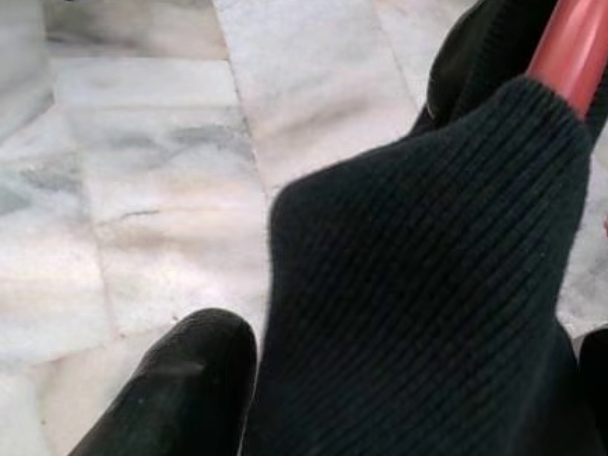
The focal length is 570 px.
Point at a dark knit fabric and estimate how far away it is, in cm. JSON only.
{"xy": [420, 252], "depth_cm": 6.2}
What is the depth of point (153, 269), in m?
0.857
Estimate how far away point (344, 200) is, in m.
0.066
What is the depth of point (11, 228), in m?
0.851
